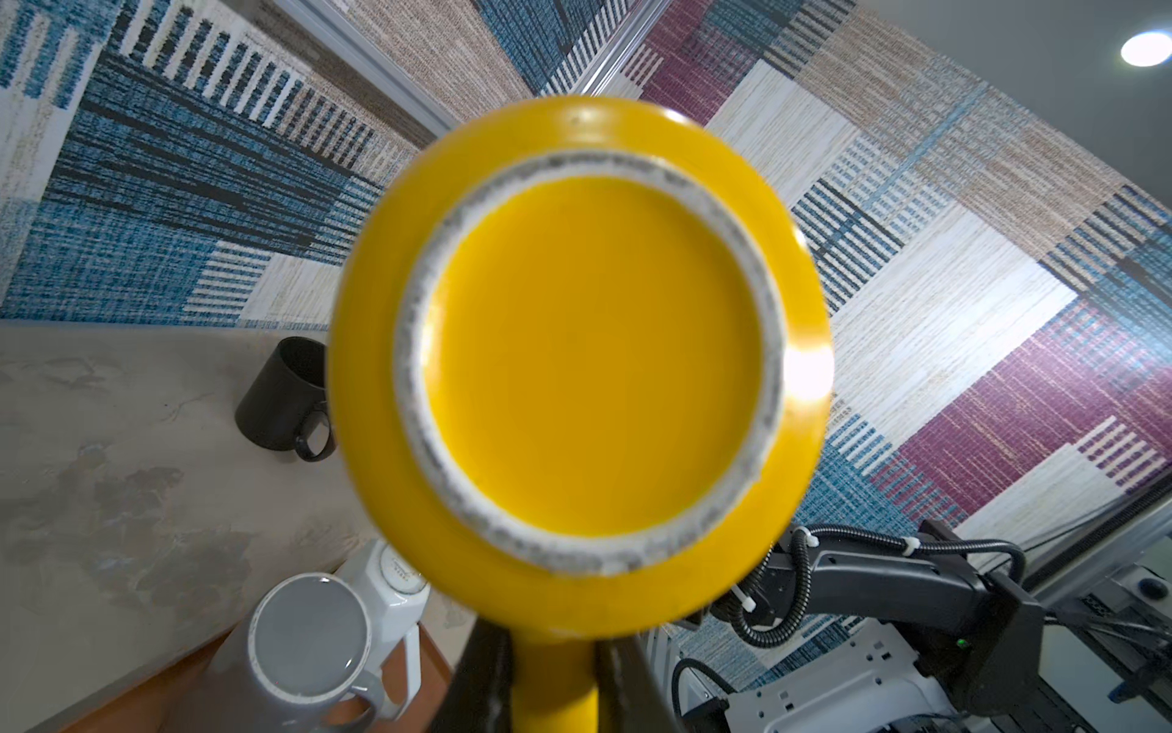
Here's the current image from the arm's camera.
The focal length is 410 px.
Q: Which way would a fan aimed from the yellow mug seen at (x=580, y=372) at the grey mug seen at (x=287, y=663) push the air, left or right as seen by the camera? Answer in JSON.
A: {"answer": "left"}
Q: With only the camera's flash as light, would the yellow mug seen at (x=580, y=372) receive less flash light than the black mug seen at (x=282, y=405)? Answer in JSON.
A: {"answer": "no"}
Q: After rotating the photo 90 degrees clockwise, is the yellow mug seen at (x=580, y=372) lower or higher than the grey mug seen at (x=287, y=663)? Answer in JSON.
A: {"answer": "lower"}
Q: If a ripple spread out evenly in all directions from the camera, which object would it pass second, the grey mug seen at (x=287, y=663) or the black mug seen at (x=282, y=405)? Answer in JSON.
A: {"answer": "the black mug"}
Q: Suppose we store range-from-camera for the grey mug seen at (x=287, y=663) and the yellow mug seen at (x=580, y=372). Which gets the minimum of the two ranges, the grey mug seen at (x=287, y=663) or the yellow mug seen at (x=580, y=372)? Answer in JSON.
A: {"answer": "the yellow mug"}
